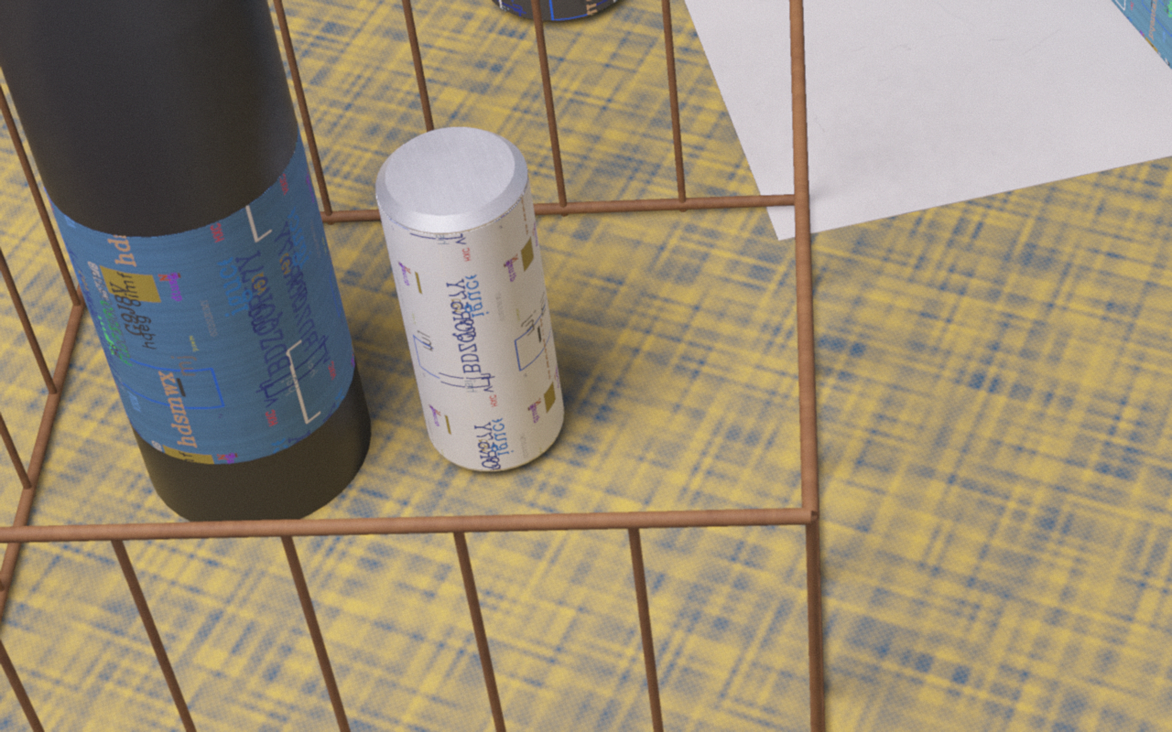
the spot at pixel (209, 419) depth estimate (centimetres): 81.3
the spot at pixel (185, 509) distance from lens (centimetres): 86.1
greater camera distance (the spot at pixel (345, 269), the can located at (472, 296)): spot at pixel (345, 269)
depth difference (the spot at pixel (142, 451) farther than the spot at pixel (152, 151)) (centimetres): 13.7
